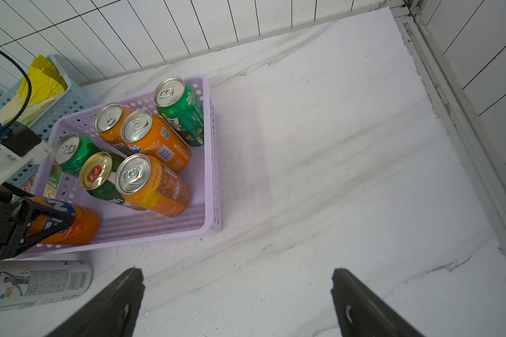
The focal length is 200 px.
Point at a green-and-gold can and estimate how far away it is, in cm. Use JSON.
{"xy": [177, 103], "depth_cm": 29.4}
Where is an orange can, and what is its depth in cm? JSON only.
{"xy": [149, 137], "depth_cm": 28.6}
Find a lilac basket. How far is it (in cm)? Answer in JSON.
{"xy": [128, 226], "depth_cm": 36.5}
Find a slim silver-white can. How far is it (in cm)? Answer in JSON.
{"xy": [19, 276], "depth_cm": 25.6}
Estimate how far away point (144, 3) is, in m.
0.443
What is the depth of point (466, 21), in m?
0.334
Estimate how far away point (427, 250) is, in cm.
24.7
